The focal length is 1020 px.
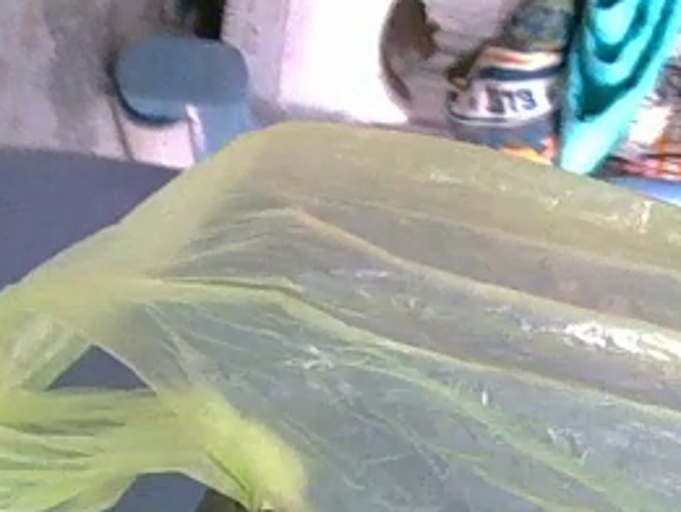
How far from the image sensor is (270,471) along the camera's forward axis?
0.142 meters

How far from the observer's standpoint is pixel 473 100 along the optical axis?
563mm

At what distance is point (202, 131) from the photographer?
1.685 ft

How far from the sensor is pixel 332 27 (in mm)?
587

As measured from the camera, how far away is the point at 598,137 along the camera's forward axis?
0.560m

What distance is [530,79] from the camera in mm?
531

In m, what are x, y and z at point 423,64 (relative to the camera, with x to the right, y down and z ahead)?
(0.047, -0.108, 0.614)

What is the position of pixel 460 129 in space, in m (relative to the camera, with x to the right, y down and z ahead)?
(0.065, -0.068, 0.582)

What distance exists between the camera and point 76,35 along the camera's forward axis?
1.496 ft

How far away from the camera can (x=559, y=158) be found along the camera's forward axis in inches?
22.84

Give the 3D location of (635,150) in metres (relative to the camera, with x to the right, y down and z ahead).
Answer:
(0.175, -0.061, 0.637)

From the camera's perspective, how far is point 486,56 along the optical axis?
549mm
